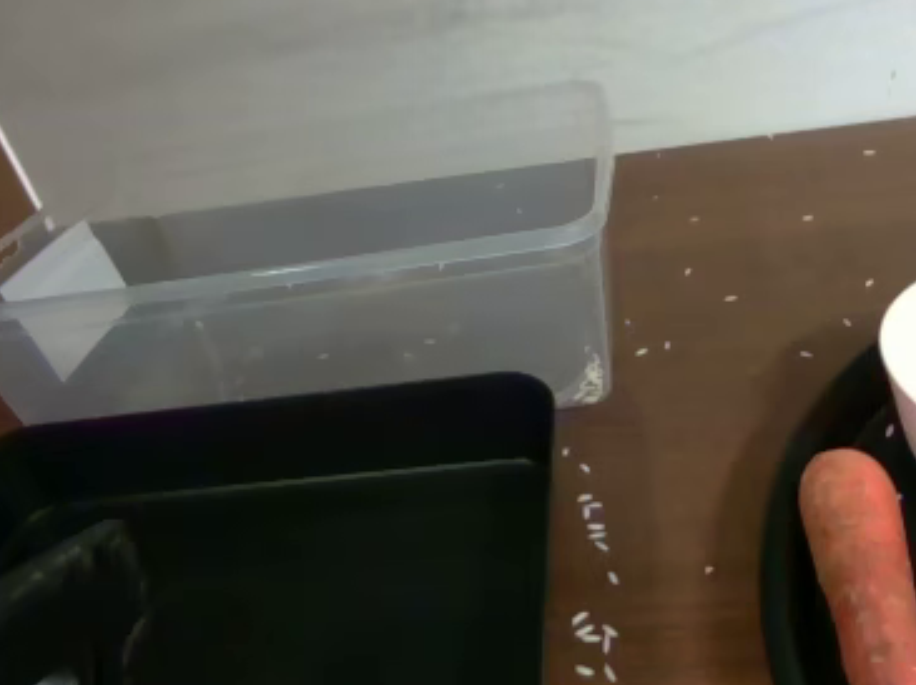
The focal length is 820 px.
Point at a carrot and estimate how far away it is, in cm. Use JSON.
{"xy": [864, 588], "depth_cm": 24.0}
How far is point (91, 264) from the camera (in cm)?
46.6
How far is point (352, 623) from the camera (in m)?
0.292
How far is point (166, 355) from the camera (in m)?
0.358
